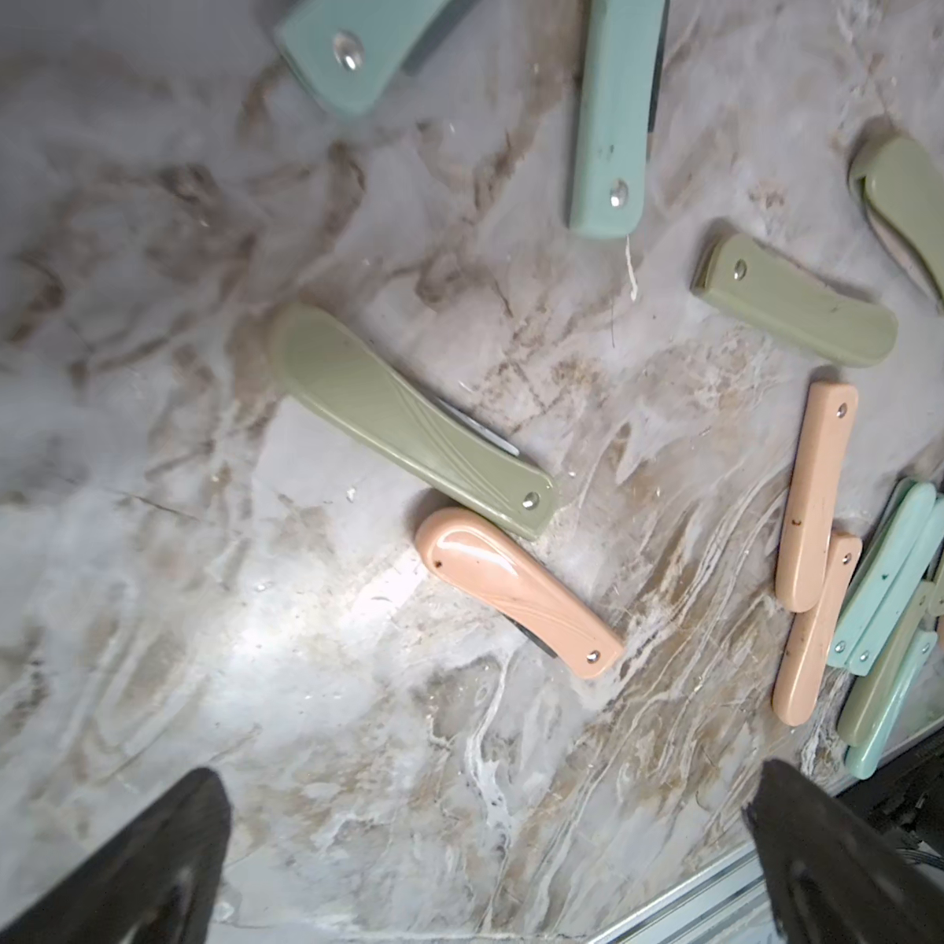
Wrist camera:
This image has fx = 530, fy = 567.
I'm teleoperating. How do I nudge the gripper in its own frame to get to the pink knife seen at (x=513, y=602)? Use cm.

0.8 cm right, 2.5 cm down, 8.2 cm forward

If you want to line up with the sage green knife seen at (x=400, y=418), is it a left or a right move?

left

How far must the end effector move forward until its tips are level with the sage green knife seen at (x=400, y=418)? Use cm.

7.6 cm

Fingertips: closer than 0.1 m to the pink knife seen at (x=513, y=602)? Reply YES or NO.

YES

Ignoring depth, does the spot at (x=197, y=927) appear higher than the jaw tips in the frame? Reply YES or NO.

NO

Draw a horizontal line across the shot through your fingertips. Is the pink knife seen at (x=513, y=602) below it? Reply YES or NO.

NO

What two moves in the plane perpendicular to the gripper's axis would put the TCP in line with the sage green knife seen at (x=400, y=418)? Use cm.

2.5 cm left, 3.9 cm up

